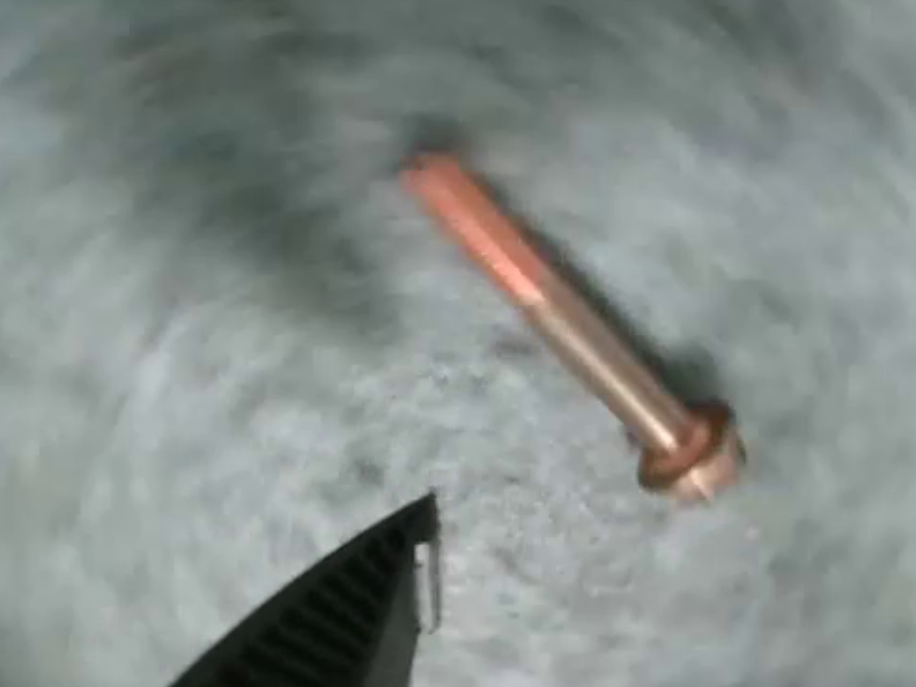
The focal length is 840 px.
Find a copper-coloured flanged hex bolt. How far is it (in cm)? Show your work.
Position in the image: (690, 461)
Opposite edges: (432, 215), (725, 483)
Size in pixels = √((725 - 432)² + (483 - 215)²) = 397 px
Real size ≈ 6.7 cm
Distance = focal length · real size / size in pixels = 840 · 6.7 / 397 = 14.2 cm
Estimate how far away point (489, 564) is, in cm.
15.6
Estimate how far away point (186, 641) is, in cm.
15.2
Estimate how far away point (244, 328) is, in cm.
13.8
